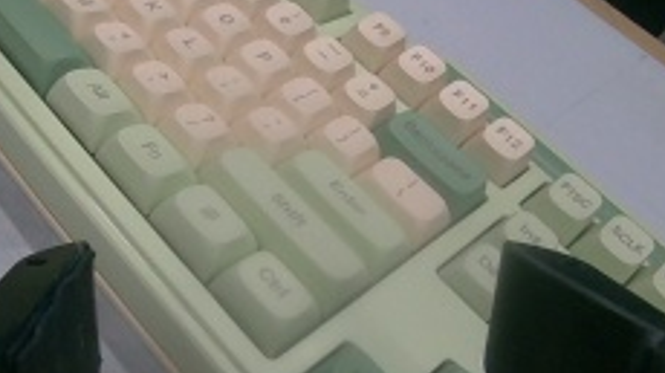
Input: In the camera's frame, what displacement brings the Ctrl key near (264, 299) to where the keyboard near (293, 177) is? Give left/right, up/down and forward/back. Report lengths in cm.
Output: 0.9 centimeters right, then 3.1 centimeters up, then 2.7 centimeters forward.
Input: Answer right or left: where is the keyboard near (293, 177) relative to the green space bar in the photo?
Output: Right.
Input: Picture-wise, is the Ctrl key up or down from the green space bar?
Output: Down.
